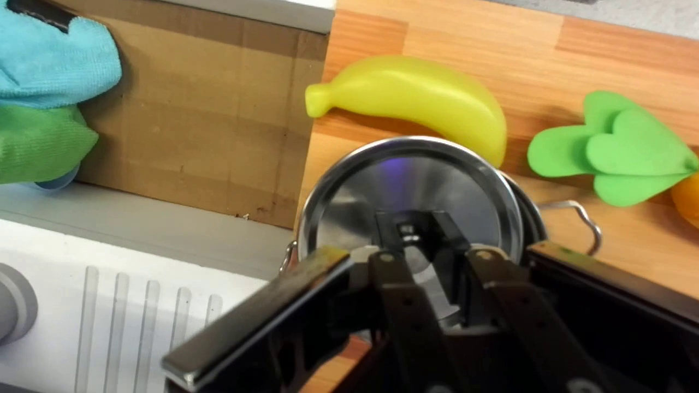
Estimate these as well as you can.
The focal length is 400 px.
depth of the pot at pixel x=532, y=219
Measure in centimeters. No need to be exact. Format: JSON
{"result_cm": 19}
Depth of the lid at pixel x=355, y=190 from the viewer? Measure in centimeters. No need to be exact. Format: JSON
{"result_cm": 19}
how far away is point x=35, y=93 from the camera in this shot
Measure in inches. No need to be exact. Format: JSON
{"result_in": 11}
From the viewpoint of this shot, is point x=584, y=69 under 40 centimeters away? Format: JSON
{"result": true}
